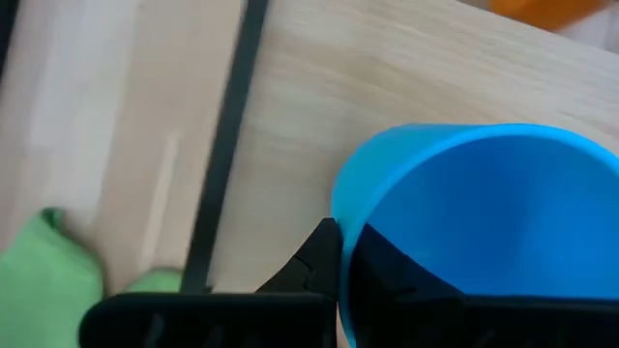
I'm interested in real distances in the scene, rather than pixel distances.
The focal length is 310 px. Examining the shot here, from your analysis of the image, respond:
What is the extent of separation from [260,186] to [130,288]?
210 millimetres

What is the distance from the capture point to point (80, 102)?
0.298 metres

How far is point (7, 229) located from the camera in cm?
28.5

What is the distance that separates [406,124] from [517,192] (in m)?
0.080

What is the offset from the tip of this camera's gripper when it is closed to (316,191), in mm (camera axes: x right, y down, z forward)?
(-8, -11, 71)

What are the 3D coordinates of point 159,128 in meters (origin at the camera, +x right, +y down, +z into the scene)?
(-0.152, -0.049, 0.309)

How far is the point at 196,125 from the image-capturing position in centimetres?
31.5

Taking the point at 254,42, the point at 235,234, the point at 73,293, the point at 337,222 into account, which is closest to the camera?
the point at 337,222

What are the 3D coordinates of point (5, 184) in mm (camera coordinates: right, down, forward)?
(-283, 6, 286)

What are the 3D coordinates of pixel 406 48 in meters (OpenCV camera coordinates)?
(0.058, -0.078, 0.190)

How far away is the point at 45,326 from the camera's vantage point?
276 mm

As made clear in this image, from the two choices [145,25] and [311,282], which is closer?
[311,282]

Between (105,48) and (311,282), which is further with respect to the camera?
(105,48)

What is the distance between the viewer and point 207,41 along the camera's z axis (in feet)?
1.045

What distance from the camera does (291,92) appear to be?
0.583 feet

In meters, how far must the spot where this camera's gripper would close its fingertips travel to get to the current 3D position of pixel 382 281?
0.047

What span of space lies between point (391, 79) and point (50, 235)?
1.010ft

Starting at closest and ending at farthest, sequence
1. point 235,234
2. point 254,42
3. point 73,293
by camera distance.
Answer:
point 254,42
point 235,234
point 73,293

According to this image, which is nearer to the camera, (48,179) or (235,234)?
(235,234)

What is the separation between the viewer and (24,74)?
0.953 feet

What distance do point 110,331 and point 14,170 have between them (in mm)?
358

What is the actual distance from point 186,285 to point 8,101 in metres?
0.294

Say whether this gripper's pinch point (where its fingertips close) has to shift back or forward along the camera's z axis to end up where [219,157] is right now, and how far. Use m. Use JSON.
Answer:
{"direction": "forward", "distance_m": 0.038}

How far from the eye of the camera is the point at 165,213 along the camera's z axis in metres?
0.309

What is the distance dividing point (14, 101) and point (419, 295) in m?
0.388

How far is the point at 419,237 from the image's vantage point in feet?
0.458

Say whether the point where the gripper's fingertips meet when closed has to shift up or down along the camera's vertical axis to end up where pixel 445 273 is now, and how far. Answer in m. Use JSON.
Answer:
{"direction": "down", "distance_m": 0.023}
